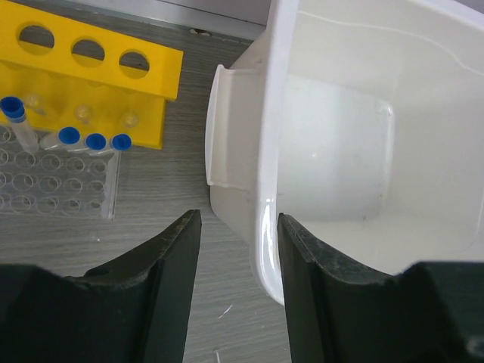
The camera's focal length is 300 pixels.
A robot computes the horizontal offset from the blue-capped test tube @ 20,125 to the blue cap @ 122,141 in image pixels, with x increasing rightward. Is that offset negative or positive?
(A) positive
(B) negative
(A) positive

From the camera's view, which side of the blue-capped test tube should I push, right or left, to slide it toward the blue cap @ 122,141?
(A) left
(B) right
(A) left

